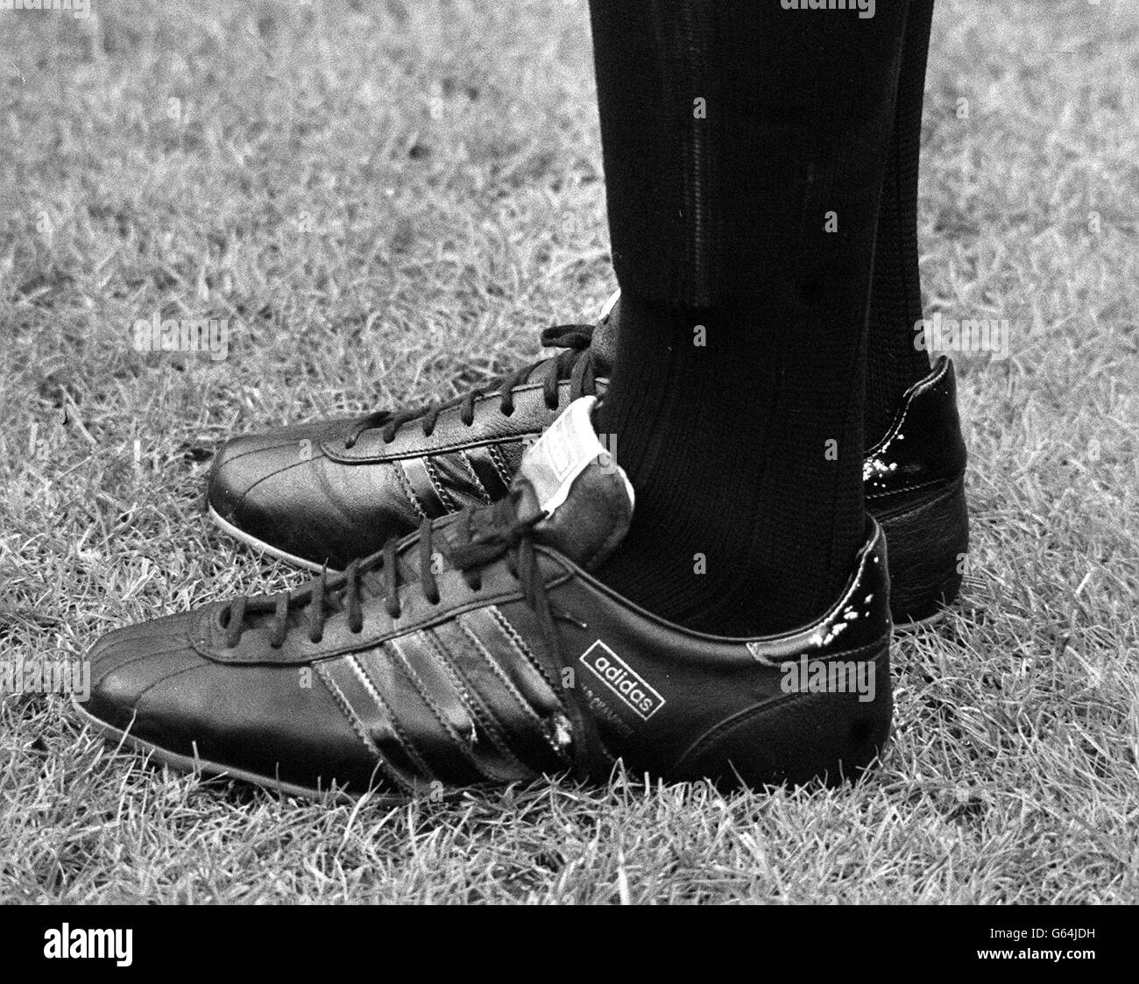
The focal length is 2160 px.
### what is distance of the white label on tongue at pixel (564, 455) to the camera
76.3cm.

